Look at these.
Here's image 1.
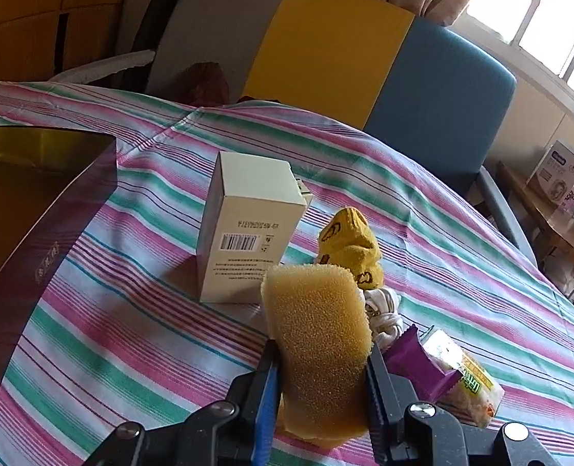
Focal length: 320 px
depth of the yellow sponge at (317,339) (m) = 0.104
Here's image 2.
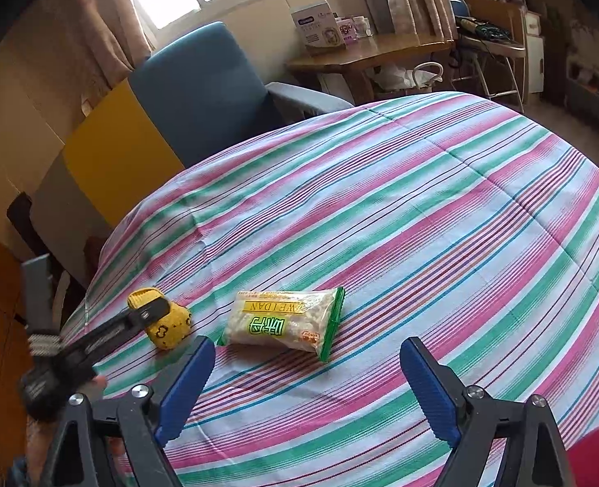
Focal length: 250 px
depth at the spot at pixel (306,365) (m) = 0.182
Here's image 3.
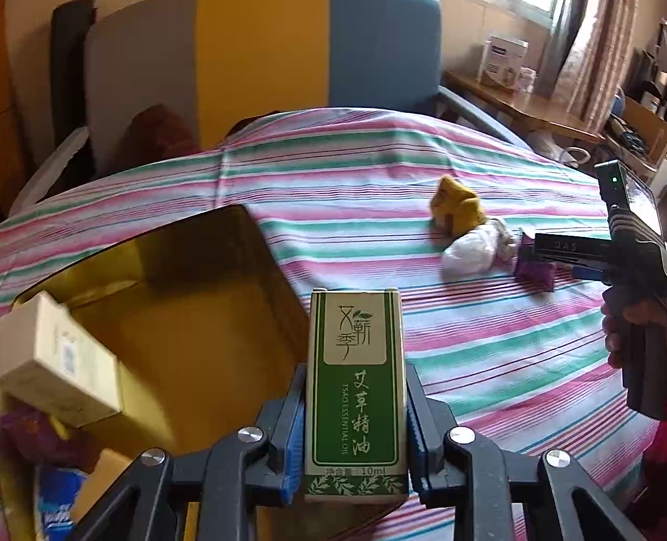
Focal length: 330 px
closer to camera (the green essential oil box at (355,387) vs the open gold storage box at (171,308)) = green essential oil box
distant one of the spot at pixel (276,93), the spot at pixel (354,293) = spot at pixel (276,93)
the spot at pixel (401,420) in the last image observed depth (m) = 0.086
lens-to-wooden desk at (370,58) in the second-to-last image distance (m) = 0.569
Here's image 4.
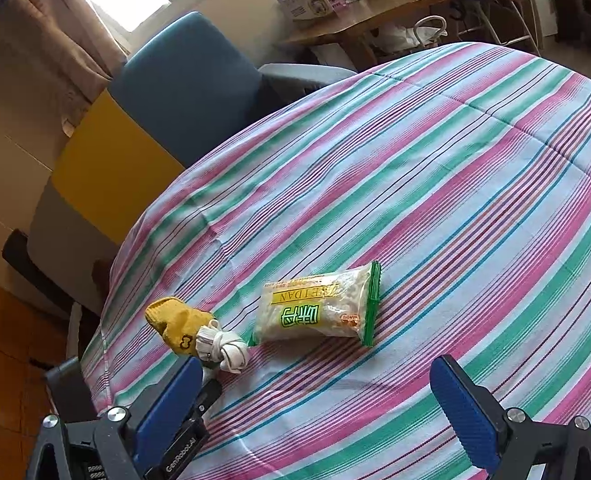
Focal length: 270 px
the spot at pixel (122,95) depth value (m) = 0.646
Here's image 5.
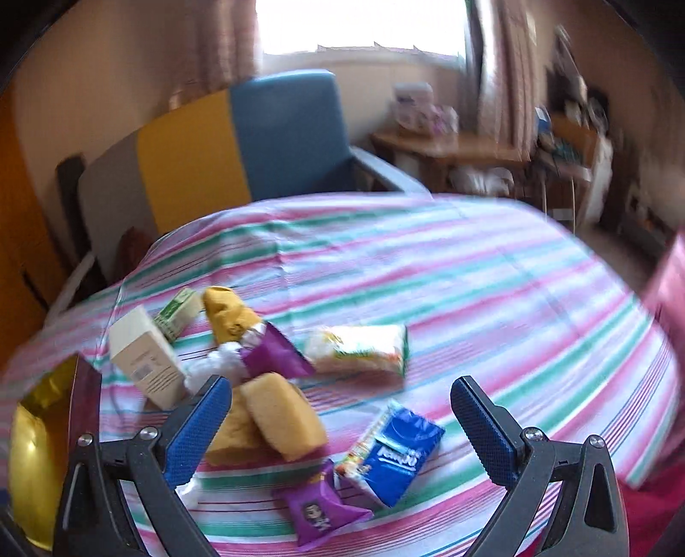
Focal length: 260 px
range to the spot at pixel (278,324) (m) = 0.295
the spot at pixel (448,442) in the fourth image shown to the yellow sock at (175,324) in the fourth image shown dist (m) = 0.241
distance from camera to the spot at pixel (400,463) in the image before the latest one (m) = 0.115
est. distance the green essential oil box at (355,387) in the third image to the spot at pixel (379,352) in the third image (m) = 0.014
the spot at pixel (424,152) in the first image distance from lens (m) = 0.830
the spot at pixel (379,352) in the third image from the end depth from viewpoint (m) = 0.100
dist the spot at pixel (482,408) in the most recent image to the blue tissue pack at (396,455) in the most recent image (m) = 0.102
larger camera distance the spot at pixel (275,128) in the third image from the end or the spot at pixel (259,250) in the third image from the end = spot at pixel (275,128) in the third image from the end
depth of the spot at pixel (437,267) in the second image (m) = 0.189
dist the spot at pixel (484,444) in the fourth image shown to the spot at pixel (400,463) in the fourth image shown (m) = 0.099
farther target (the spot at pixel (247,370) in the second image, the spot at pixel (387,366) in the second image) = spot at pixel (247,370) in the second image
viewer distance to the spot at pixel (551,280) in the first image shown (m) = 0.721
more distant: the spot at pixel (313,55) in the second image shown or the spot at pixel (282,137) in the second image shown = spot at pixel (313,55) in the second image shown
